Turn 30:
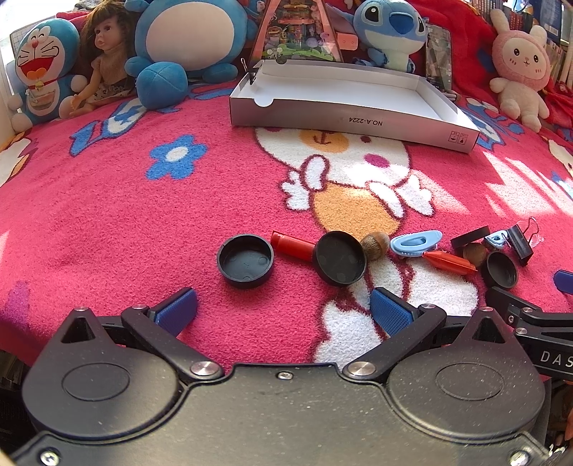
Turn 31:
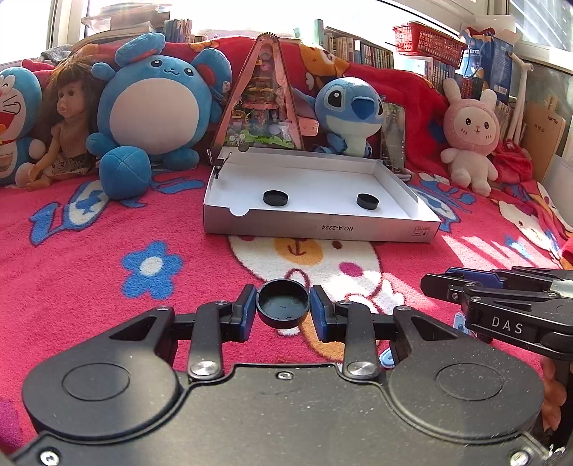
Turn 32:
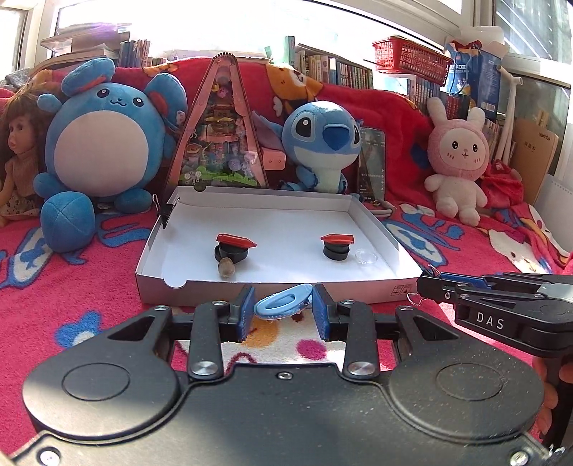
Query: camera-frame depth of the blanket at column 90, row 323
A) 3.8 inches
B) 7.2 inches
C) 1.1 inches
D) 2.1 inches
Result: B)
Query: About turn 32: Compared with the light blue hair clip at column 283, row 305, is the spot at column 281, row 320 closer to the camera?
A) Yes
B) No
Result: B)
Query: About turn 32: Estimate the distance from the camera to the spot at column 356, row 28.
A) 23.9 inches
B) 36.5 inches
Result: A)
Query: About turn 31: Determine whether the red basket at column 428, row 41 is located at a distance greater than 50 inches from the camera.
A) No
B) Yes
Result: A)
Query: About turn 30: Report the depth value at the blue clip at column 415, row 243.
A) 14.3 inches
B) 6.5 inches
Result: B)
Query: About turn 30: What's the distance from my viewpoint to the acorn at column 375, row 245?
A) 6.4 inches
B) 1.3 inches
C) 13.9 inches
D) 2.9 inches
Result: A)
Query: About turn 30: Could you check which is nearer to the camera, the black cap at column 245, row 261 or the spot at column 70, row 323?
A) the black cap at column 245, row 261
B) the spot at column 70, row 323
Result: B)
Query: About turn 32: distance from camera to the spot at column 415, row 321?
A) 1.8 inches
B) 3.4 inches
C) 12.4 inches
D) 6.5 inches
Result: B)
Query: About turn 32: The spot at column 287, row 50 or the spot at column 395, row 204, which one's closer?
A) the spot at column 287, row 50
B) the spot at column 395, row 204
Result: A)
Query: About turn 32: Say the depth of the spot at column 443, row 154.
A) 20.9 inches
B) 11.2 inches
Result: A)
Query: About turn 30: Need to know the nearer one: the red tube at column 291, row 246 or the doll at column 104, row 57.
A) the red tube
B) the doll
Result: A)
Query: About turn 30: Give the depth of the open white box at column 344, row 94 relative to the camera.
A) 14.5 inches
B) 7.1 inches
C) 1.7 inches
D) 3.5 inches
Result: A)
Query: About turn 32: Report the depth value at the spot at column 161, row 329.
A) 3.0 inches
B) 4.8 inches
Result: A)
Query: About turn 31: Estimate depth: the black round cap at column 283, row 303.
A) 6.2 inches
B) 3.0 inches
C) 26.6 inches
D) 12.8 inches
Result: A)
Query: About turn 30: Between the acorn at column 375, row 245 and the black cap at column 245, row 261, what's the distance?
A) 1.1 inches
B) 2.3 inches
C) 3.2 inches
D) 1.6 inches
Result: C)
